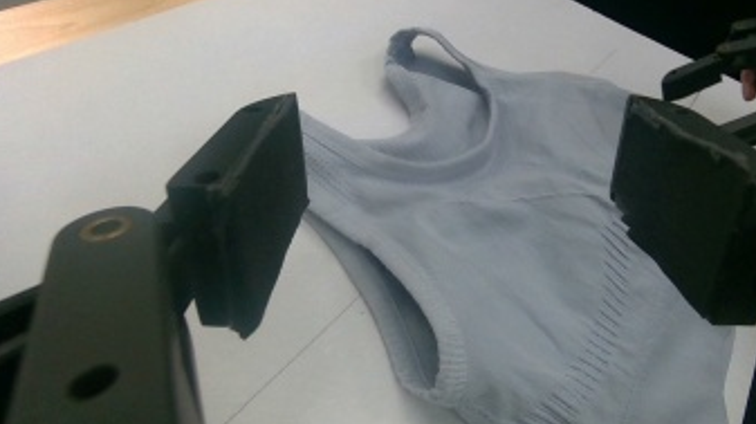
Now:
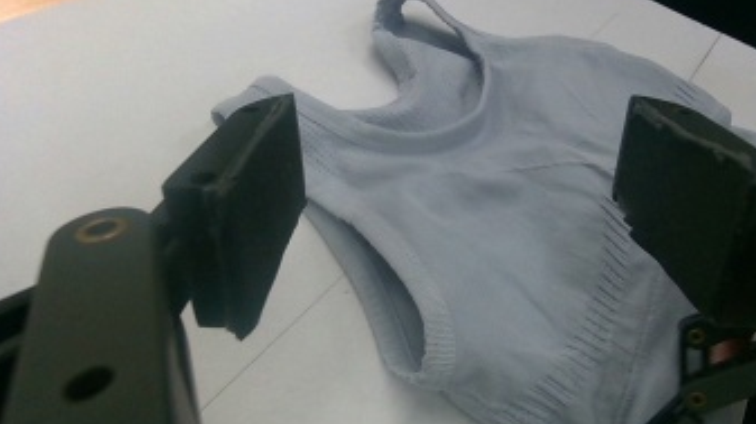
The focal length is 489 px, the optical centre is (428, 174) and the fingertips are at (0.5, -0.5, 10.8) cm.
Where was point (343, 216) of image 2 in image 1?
[359, 241]
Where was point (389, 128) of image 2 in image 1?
[402, 158]
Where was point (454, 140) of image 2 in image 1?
[463, 170]
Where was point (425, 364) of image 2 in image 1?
[438, 381]
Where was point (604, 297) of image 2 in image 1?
[606, 321]
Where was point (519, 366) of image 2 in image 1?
[526, 385]
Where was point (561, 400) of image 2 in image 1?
[566, 418]
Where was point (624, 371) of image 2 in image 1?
[625, 391]
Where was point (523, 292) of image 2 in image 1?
[530, 315]
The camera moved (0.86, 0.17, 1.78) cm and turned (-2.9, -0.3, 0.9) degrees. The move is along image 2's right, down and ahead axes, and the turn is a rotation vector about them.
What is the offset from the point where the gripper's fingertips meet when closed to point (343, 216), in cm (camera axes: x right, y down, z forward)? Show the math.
Match in image 1: (359, 241)
Lens distortion: small
With the camera's turn undone = (359, 241) rotated by (2.9, 0.3, -0.9) degrees = (363, 217)
Disparity in x = 363 - 343 = 20 px
Pixels from centre = 363 - 428 = -65 px
Depth = (focal length * move right - pixels from centre * move ahead) / disparity = (489 * 0.86 - (-65) * 1.78) / 20 = (420.54 - (-115.7)) / 20 = 536.24 / 20 = 26.8 cm
Right of the camera = (x - centre x) * depth / focal length = (343 - 428) * 26.8 / 489 = -4.7 cm
Down from the camera = (y - centre y) * depth / focal length = (216 - 174) * 26.8 / 489 = 2.3 cm
From the fingertips = (right, down, depth) - fingertips = (-4.7, 2.3, 26.8) - (0.5, -0.5, 10.8) = (-5.2, 2.8, 16.0) cm
Between the fingers? no
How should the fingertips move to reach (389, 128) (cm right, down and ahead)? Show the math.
Match in image 1: (402, 158)
Lens distortion: small
With the camera's turn undone = (402, 158) rotated by (2.9, 0.3, -0.9) degrees = (404, 134)
Disparity in x = 404 - 389 = 15 px
Pixels from centre = 404 - 428 = -24 px
Depth = (focal length * move right - pixels from centre * move ahead) / disparity = (489 * 0.86 - (-24) * 1.78) / 15 = (420.54 - (-42.72)) / 15 = 463.26 / 15 = 30.9 cm
Right of the camera = (x - centre x) * depth / focal length = (389 - 428) * 30.9 / 489 = -2.5 cm
Down from the camera = (y - centre y) * depth / focal length = (128 - 174) * 30.9 / 489 = -2.9 cm
From the fingertips = (right, down, depth) - fingertips = (-2.5, -2.9, 30.9) - (0.5, -0.5, 10.8) = (-3.0, -2.4, 20.1) cm
Between the fingers? no
